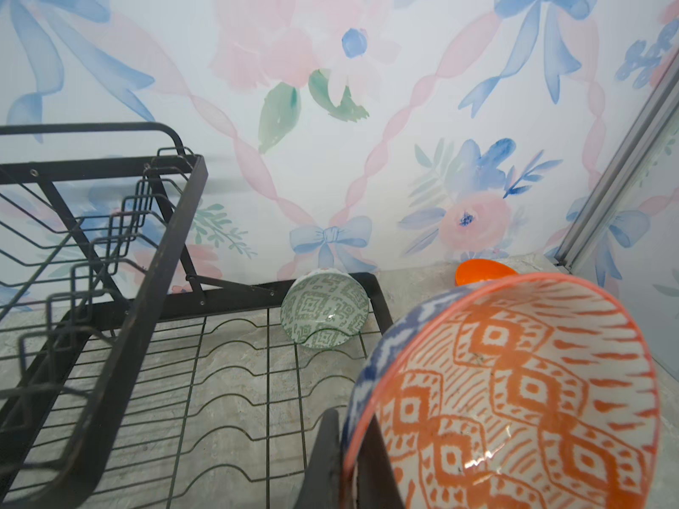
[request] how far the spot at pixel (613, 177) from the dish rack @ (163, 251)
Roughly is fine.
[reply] 27 inches
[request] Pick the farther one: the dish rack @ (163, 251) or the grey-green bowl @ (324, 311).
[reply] the grey-green bowl
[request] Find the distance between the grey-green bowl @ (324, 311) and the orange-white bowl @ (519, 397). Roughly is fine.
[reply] 13 inches
